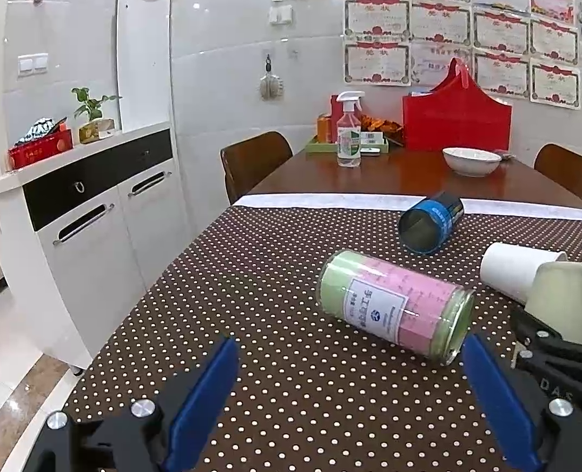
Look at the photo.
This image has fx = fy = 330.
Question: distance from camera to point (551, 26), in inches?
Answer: 35.2 inches

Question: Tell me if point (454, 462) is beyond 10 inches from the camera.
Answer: No

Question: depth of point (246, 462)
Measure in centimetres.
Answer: 18.5 centimetres

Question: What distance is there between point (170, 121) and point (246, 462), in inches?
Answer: 63.1 inches

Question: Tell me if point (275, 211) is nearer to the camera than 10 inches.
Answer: No

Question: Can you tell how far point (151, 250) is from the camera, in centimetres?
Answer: 140.2 centimetres

